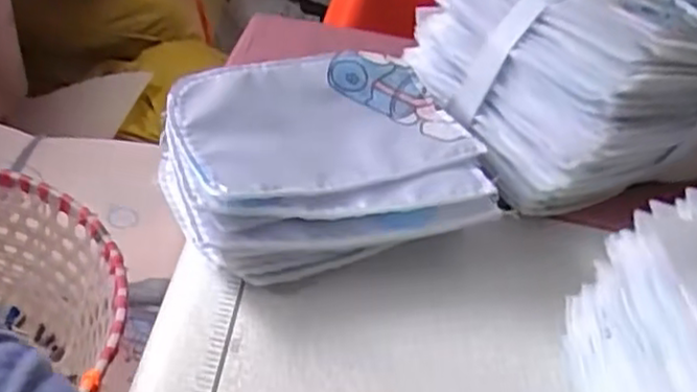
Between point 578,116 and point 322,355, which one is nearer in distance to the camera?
point 322,355

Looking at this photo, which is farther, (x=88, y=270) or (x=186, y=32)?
(x=186, y=32)

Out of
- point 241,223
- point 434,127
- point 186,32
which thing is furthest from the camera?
point 186,32

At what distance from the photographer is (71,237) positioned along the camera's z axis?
86.2 centimetres

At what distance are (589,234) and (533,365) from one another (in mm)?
157

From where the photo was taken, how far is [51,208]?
0.852 m

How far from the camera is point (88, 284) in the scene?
84.2cm

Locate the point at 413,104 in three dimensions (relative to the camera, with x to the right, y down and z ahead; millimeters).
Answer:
(48, -71, 582)

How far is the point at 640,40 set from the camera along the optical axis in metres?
0.529

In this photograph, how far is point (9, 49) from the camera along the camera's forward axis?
1.534 m

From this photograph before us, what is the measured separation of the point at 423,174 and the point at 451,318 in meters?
0.098

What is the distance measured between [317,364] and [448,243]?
5.80 inches

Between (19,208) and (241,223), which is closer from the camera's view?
(241,223)

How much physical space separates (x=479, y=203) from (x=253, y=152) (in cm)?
15.3

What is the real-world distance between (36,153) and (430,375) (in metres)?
0.989

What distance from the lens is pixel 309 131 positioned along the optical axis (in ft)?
1.702

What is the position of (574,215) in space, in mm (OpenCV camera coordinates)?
(173, 15, 620)

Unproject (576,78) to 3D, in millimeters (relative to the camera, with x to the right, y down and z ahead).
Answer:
(157, -83, 554)

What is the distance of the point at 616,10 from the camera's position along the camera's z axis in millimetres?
550

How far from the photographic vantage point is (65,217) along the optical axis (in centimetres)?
85.3

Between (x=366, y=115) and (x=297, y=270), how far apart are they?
13.9cm

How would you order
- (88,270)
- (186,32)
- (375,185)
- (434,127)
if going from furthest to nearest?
1. (186,32)
2. (88,270)
3. (434,127)
4. (375,185)

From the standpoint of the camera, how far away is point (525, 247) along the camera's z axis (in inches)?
22.64
